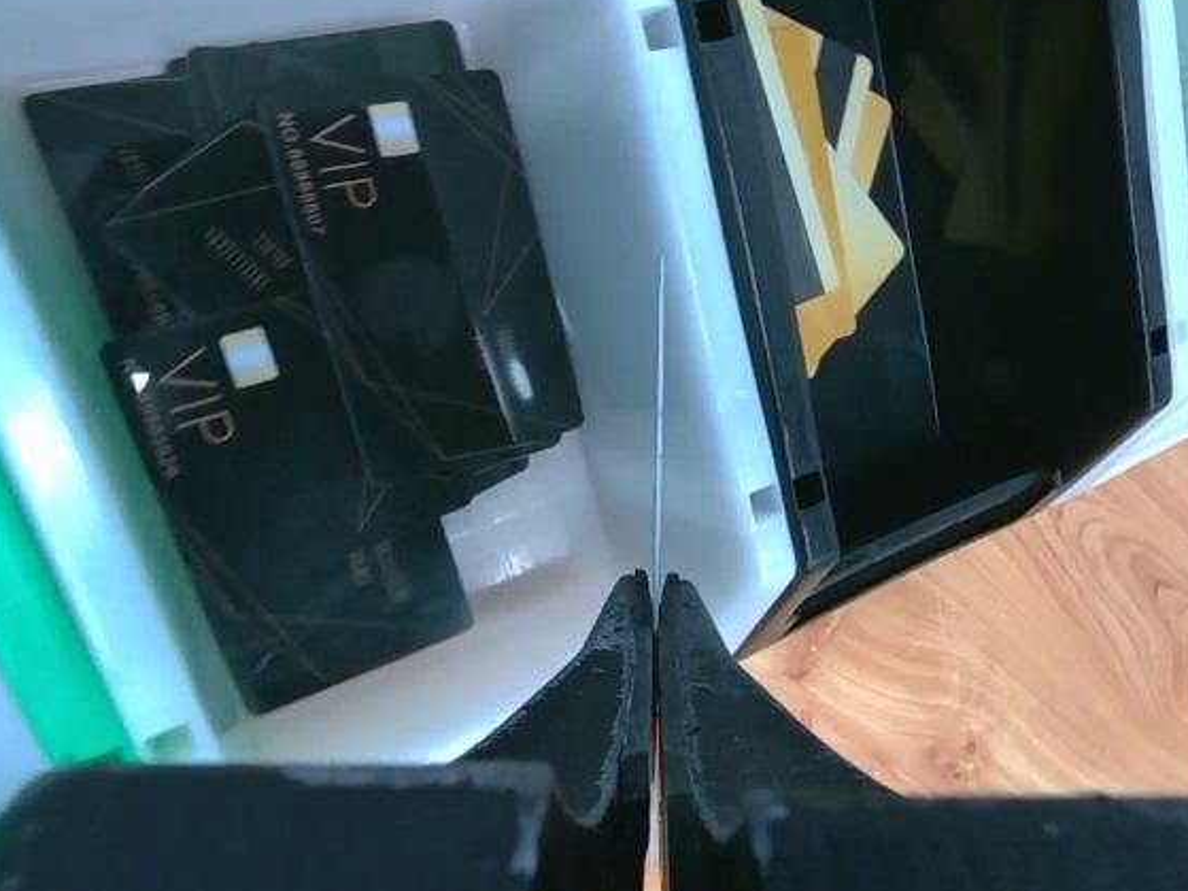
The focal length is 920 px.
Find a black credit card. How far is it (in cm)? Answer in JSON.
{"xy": [315, 64], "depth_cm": 19.0}
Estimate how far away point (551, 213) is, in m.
0.207
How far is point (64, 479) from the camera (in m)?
0.129
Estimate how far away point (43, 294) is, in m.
0.140
